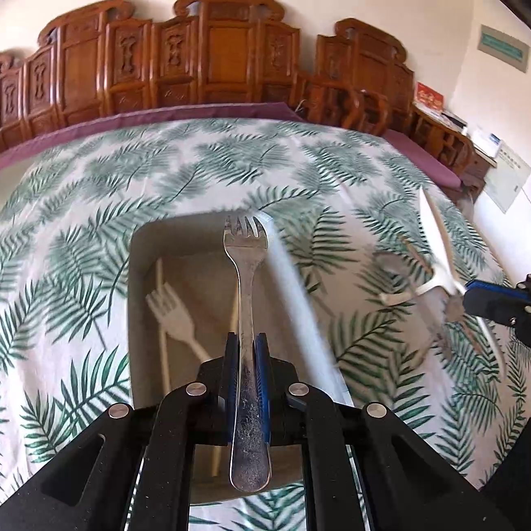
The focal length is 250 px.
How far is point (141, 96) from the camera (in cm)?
84.9
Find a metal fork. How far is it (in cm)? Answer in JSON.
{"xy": [246, 248], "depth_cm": 16.0}
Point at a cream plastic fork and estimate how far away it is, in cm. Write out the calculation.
Pixel: (169, 310)
Edge pixels: (167, 334), (191, 318)
Apparent span = sqrt((191 - 167)^2 + (334 - 318)^2) = 29 px
Actual span ≈ 2.4 cm
Depth = focal length * actual span / apparent span = 250 * 2.4 / 29 = 20.7 cm
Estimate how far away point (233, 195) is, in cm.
31.9
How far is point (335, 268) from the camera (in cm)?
26.0
